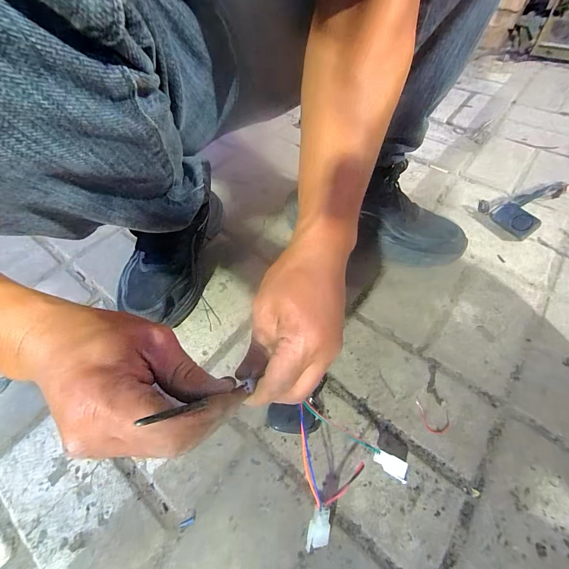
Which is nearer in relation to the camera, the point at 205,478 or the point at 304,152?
the point at 304,152

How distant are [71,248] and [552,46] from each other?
1.377 m

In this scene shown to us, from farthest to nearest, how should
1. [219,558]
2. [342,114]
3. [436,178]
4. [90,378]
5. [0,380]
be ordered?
[436,178] > [0,380] > [219,558] > [342,114] > [90,378]

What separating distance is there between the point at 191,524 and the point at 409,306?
1.159 feet

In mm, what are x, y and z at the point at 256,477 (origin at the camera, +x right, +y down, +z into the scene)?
(-29, 196, 300)

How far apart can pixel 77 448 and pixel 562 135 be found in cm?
97.9

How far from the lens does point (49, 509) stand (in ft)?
0.939

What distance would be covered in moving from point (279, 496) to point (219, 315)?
0.729 feet

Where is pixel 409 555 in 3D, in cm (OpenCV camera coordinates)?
(11.1, 23.9, 26.1)

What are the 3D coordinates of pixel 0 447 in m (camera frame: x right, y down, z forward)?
(-0.308, 0.176, 0.321)

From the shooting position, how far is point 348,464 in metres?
0.303

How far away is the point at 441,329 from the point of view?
0.395 metres

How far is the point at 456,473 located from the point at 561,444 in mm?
121

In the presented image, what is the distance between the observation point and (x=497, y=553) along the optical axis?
258mm

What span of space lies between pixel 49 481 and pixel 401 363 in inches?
15.84

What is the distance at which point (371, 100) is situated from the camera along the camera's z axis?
230 mm

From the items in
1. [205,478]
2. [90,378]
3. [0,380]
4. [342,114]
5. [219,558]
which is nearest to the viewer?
[90,378]

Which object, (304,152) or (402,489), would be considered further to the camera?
(402,489)

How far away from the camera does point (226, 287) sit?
439mm

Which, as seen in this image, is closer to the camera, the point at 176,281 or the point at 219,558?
the point at 219,558

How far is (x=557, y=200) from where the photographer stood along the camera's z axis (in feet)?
1.777

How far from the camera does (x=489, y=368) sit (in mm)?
359

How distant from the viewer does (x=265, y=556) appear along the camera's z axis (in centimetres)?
26.3
